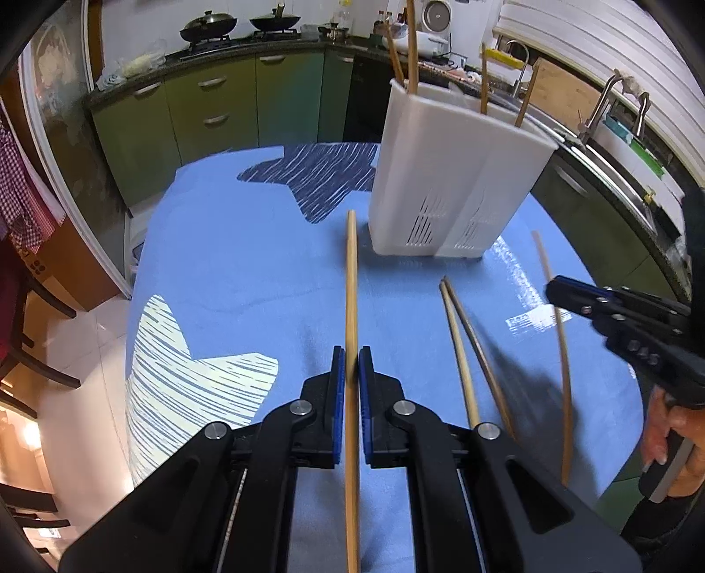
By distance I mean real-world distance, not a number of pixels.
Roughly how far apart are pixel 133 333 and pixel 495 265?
0.39 m

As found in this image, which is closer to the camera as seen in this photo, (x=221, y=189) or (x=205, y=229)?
(x=205, y=229)

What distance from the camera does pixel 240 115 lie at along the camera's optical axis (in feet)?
3.83

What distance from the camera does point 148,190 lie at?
1155 mm

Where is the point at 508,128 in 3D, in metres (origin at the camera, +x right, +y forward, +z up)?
(0.112, 0.143, 0.113)

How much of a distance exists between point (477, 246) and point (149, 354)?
1.094 feet

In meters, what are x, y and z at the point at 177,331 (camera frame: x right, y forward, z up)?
(-0.148, 0.197, -0.036)

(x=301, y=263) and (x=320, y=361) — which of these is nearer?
(x=320, y=361)

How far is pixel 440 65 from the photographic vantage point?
936 mm

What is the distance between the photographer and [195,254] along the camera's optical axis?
0.801ft

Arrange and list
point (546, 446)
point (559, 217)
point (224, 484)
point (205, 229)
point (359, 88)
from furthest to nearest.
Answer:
point (359, 88), point (559, 217), point (205, 229), point (546, 446), point (224, 484)

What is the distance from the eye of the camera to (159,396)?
163mm

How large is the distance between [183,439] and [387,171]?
256 mm

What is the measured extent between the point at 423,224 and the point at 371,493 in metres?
0.22

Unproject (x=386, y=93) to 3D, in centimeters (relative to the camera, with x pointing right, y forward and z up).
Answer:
(15.9, 94.8, 84.7)

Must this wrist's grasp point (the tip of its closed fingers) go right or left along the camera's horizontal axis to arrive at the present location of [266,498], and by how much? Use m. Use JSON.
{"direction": "left", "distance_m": 0.018}

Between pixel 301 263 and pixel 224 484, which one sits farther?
pixel 301 263

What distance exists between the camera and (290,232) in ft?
0.89

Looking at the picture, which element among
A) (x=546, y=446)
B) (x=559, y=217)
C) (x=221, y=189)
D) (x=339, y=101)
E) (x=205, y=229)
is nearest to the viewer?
(x=546, y=446)

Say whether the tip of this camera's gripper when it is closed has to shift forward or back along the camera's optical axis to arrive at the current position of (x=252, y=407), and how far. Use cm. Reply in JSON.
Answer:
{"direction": "forward", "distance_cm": 4.3}

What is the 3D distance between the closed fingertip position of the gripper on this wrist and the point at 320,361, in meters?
0.08

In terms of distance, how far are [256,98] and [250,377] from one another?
1508 millimetres

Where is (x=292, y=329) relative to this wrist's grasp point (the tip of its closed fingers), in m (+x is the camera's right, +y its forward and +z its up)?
(-0.046, 0.082, 0.002)

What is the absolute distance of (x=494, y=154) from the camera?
165mm

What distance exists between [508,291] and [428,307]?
10.8cm

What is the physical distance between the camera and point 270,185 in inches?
12.42

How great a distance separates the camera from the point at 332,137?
1451 millimetres
